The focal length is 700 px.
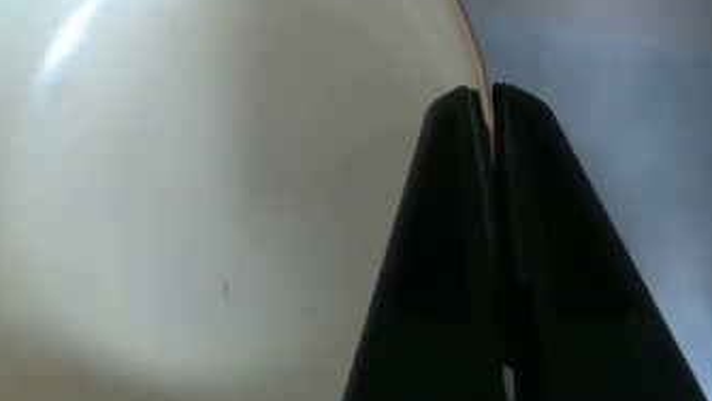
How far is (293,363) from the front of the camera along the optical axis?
18.2 centimetres

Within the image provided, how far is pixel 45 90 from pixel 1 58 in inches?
0.51

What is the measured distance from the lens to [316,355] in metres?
0.180

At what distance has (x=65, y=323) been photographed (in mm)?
195

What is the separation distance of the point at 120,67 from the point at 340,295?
0.085m

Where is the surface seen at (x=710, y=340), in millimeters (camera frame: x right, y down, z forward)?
(401, 158, 767)

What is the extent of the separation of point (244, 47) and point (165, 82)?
0.025m

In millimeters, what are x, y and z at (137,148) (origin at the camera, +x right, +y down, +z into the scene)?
(-58, -15, 195)

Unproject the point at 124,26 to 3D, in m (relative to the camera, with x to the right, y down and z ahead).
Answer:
(-0.061, -0.046, 0.190)

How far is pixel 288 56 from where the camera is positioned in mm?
177

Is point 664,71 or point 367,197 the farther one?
point 664,71

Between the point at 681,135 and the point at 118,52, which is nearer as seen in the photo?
the point at 118,52

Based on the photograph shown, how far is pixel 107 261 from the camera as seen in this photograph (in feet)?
0.645

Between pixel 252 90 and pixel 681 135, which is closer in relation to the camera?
pixel 252 90

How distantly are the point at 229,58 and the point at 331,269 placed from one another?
2.38 inches

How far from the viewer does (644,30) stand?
64.5 cm

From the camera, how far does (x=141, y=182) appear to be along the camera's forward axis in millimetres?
195

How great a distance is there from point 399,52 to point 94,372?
0.114 meters

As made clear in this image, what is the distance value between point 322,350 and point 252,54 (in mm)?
77

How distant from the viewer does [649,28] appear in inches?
25.34

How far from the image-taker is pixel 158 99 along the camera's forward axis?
0.192 metres
